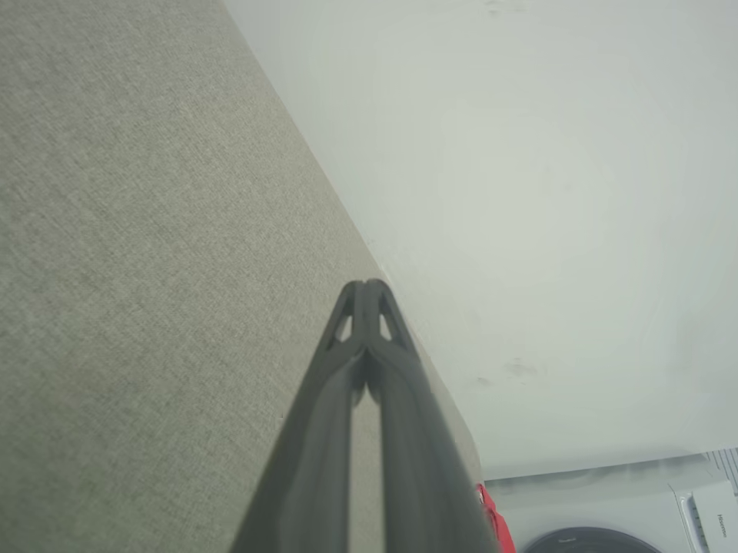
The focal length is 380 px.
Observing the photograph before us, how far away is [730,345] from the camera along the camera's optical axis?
768 mm

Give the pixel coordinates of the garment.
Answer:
(493, 518)

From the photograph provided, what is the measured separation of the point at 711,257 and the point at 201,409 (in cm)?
86.7

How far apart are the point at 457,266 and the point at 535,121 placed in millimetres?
296

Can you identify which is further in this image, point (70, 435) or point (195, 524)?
point (195, 524)

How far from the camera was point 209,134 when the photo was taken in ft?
0.778

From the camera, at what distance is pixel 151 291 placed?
6.85 inches

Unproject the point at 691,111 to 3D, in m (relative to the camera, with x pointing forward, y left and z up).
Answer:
(0.525, -0.487, 0.249)

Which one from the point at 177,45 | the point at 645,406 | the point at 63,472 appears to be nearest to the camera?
the point at 63,472

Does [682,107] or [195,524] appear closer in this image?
[195,524]

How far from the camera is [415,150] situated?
61.5cm

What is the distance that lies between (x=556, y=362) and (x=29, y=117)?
0.955 m

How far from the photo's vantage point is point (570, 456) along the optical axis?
107.4 cm

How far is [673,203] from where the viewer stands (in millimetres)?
610

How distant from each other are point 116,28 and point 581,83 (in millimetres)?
578

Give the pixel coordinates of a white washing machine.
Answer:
[603,507]

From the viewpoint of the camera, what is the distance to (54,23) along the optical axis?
16.2 centimetres

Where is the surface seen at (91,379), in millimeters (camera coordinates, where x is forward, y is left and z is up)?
(144, 106, -39)

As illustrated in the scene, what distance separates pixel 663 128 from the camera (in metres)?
0.545
